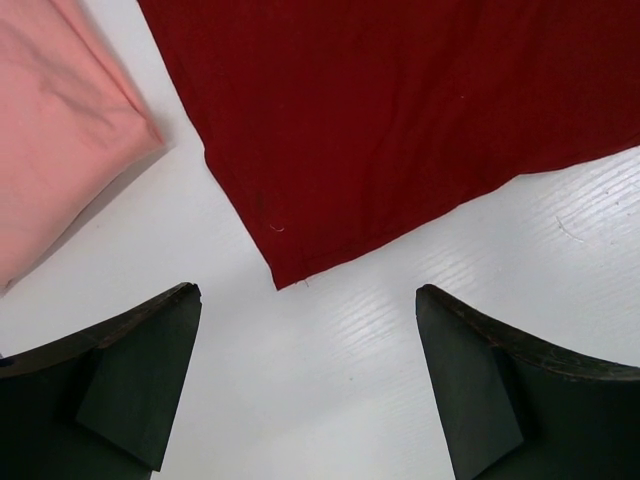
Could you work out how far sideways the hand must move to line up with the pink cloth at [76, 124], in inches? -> left 5.8 in
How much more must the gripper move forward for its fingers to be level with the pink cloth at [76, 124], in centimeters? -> approx. 13.1 cm
